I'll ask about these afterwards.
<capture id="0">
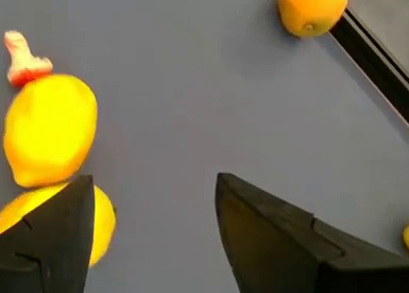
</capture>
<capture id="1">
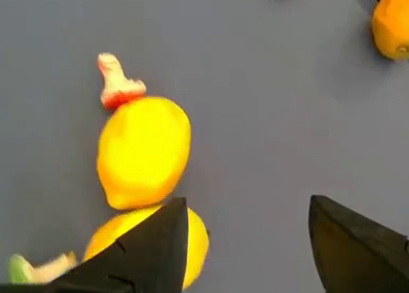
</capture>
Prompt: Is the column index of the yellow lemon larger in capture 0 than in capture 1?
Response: No

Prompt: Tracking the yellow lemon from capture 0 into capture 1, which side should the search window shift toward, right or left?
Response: Right

